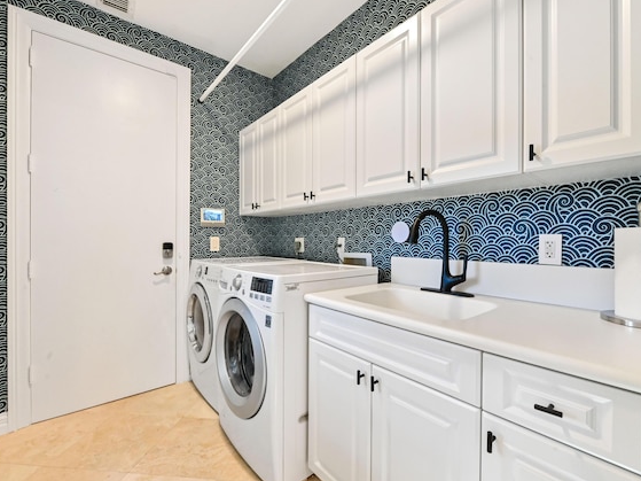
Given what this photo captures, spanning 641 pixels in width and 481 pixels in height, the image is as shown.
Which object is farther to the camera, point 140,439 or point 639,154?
point 140,439

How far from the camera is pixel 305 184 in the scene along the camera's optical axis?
6.70ft

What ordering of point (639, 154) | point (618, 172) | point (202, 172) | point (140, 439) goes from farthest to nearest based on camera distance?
1. point (202, 172)
2. point (140, 439)
3. point (618, 172)
4. point (639, 154)

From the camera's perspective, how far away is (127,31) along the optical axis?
2324 millimetres

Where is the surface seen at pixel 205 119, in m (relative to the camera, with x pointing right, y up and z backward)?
(-0.99, 1.04, -2.69)

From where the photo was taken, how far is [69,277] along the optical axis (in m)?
2.10

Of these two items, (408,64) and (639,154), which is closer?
(639,154)

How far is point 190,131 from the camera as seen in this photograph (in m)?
2.61

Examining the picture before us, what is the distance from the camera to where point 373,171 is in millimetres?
1569

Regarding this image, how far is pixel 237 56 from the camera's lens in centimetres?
186

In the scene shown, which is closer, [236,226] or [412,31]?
[412,31]

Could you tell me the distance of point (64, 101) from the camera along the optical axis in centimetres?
208

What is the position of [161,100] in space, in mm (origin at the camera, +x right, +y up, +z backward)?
(-1250, 1102, -2463)

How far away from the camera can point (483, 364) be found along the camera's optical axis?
0.83 m

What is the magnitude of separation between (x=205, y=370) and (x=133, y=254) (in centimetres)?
101

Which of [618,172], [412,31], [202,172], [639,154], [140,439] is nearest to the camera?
[639,154]

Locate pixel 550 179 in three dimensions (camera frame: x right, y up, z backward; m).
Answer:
(0.88, 0.23, -1.14)

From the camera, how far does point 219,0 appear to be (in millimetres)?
2067

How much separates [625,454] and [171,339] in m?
2.64

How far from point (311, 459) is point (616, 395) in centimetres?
125

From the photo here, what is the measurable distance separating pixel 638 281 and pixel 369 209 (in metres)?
1.35

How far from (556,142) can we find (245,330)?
1.58 meters

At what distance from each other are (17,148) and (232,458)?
2.21m
